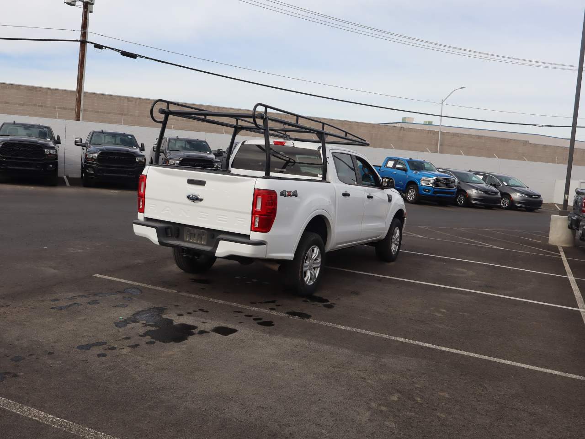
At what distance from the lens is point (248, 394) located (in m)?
4.09

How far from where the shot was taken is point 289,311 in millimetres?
6441

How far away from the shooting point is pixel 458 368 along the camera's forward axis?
16.3 ft

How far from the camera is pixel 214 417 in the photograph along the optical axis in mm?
3711

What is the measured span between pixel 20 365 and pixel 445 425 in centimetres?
318

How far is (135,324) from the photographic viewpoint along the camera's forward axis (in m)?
5.51

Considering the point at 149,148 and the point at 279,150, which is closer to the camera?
the point at 279,150

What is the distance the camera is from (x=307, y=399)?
4.07 metres

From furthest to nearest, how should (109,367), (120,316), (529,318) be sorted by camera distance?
(529,318)
(120,316)
(109,367)

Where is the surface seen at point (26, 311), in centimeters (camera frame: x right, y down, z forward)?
(-267, 92, 569)

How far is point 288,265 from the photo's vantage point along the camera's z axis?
6.85m

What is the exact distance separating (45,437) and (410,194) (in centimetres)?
2269

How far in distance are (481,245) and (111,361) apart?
1051 centimetres

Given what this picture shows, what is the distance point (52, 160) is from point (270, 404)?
55.9 ft

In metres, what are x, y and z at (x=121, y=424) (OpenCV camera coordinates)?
(-1.07, 1.28, 3.55)

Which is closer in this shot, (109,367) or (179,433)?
(179,433)

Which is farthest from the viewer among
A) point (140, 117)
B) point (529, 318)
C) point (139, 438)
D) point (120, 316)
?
point (140, 117)

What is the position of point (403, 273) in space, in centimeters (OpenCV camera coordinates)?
(179, 87, 915)

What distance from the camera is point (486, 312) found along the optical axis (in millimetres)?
7016

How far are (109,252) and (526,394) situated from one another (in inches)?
259

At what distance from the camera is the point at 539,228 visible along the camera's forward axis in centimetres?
1920

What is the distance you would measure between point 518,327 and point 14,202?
40.9 ft

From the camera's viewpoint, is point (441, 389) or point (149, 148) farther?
point (149, 148)
